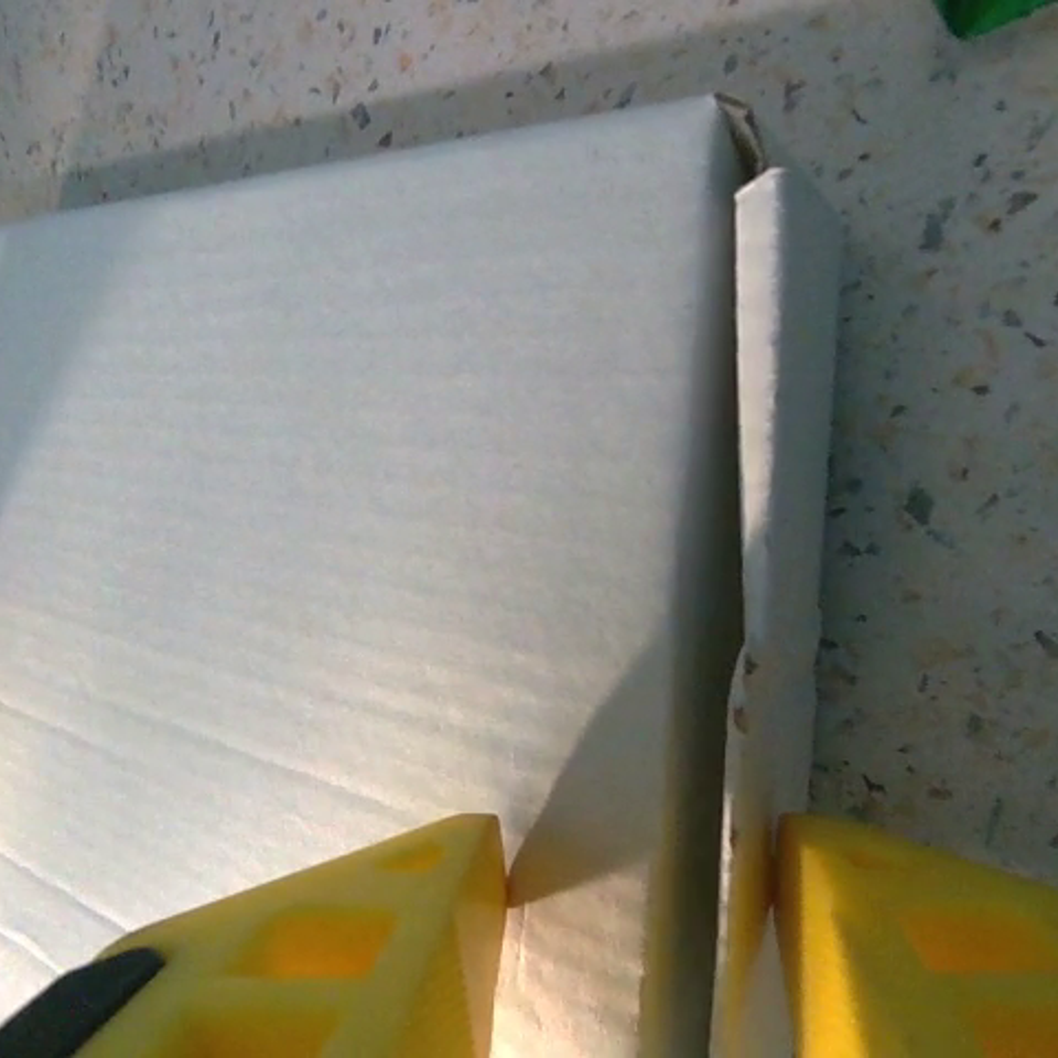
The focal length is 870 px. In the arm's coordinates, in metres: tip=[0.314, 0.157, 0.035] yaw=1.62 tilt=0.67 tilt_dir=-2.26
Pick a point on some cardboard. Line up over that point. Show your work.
Cardboard: at (329, 516)
Going straight down, the gripper lands at: (637, 858)
Error right in the image ≈ -0.045 m
Error up in the image ≈ 0.037 m
Image right, in the arm's axes = (cos(yaw), sin(yaw)) = (cos(1.62), sin(1.62)) = (-0.049, 0.999)
Image up, in the arm's axes = (-sin(yaw), cos(yaw)) = (-0.999, -0.049)
Move = error right × image right + error up × image up = -0.045 × (-0.049, 0.999) + 0.037 × (-0.999, -0.049) = (-0.035, -0.047) m
New position = tip + move = (0.314, 0.157) + (-0.035, -0.047) = (0.279, 0.110) m
Length of the move = √((-0.035)² + (-0.047)²) = 0.059 m
Lined up to begin with (within 0.02 m)? 0.059 ≥ 0.02, so no
